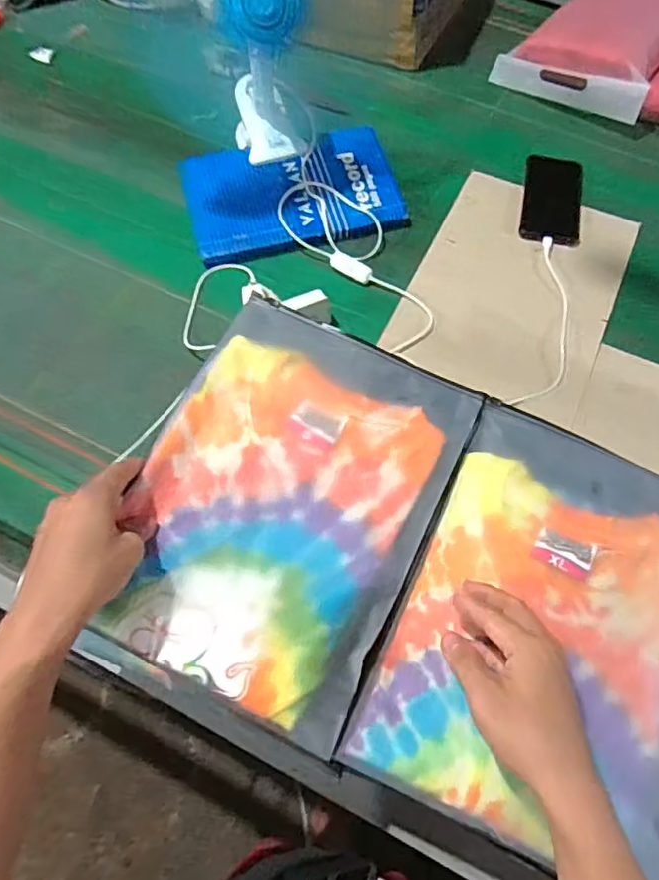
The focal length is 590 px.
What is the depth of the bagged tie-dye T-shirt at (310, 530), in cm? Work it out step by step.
Opposite edges: (346, 335), (193, 690)
Actual span ≈ 33.7 cm
Apparent span = √((346 - 193)² + (690 - 335)²) = 387 px
Depth = focal length · actual span / apparent span = 590 · 33.7 / 387 = 51.4 cm
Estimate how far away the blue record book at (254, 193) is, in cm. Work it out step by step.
Opposite edges: (189, 215), (393, 173)
Actual span ≈ 28.9 cm
Apparent span = √((393 - 189)² + (215 - 173)²) = 208 px
Depth = focal length · actual span / apparent span = 590 · 28.9 / 208 = 82.0 cm
